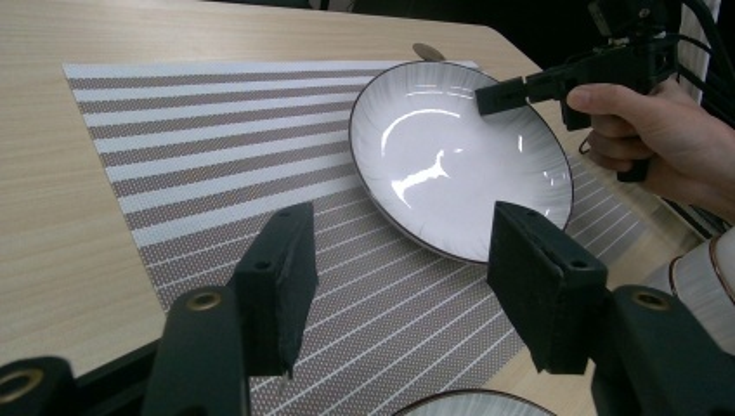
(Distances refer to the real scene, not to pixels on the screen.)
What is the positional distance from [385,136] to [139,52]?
0.20 m

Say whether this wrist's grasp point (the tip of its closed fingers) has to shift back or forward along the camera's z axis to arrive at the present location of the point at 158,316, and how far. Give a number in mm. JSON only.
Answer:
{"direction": "forward", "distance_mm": 61}

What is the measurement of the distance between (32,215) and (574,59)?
38.6 centimetres

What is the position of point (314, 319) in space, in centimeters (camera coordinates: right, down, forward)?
(-2.8, 6.0, 20.1)

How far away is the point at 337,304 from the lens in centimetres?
21.1

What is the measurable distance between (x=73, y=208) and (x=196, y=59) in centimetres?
16.2

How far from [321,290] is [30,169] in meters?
0.16

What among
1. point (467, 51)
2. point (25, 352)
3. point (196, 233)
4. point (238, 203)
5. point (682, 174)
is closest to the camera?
point (25, 352)

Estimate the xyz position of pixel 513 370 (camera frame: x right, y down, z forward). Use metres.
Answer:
(0.091, 0.100, 0.229)

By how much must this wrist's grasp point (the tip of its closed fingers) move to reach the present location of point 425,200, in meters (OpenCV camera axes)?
(0.034, -0.012, 0.171)

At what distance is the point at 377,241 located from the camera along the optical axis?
0.25 m

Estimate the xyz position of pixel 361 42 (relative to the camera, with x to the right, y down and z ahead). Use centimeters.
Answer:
(-0.5, -18.8, 42.6)

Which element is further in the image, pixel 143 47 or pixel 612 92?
pixel 143 47

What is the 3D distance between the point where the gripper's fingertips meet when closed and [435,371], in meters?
0.13

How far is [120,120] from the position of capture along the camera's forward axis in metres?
0.23

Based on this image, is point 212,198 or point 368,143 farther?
point 368,143

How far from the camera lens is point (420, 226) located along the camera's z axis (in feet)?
0.85

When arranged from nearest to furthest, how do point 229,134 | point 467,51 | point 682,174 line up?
1. point 229,134
2. point 682,174
3. point 467,51

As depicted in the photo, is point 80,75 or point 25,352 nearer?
point 25,352

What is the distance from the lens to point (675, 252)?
1.317ft

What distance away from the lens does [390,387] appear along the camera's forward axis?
19.3 cm

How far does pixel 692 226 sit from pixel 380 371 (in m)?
0.44

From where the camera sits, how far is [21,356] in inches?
5.74

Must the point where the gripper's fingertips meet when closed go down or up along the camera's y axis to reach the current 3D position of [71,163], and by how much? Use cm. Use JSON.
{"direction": "up", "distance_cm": 3.0}

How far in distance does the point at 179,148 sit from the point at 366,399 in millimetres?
185

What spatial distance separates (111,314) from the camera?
166mm

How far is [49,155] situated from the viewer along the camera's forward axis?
20.1 cm
